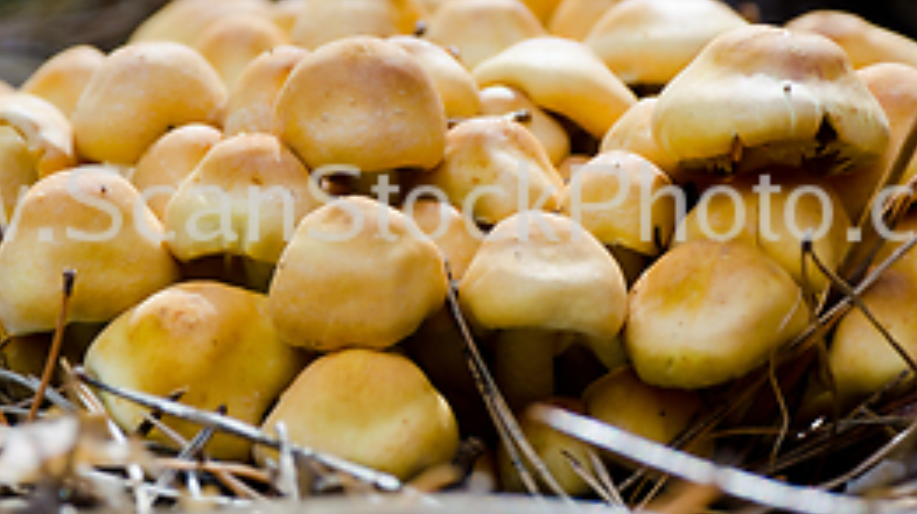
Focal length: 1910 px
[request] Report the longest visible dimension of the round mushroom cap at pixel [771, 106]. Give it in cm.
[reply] 3.4 cm or so.
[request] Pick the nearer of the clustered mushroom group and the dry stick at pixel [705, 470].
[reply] Going with the dry stick.
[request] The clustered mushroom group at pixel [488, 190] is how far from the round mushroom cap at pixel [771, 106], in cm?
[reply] My estimate is 4.9 cm.
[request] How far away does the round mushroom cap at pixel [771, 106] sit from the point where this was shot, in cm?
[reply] Roughly 28.6 cm.
